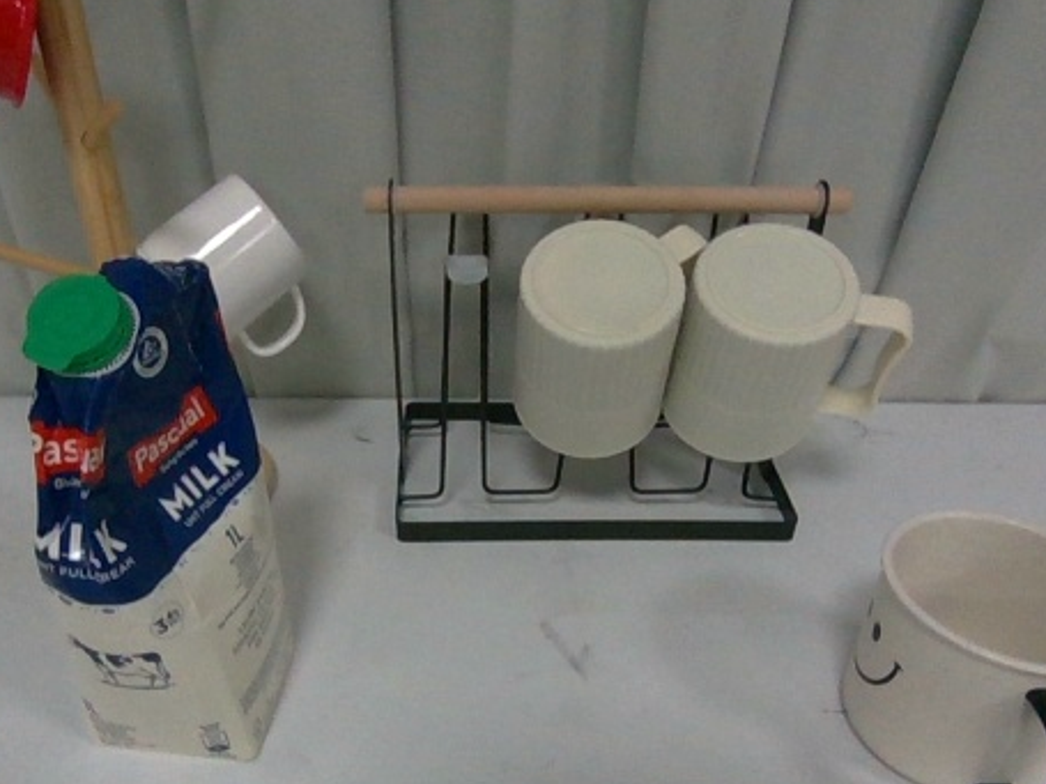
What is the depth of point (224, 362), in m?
0.355
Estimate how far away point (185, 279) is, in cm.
31.9
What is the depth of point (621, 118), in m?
0.505
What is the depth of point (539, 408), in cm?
44.6
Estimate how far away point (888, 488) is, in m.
0.536
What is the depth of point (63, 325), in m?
0.282
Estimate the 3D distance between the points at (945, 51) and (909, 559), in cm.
29.8
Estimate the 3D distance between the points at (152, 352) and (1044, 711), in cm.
34.5
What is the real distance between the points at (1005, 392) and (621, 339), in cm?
36.1
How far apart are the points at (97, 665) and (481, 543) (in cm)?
24.6
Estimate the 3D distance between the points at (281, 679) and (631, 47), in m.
0.373
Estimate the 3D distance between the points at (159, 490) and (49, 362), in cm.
6.9
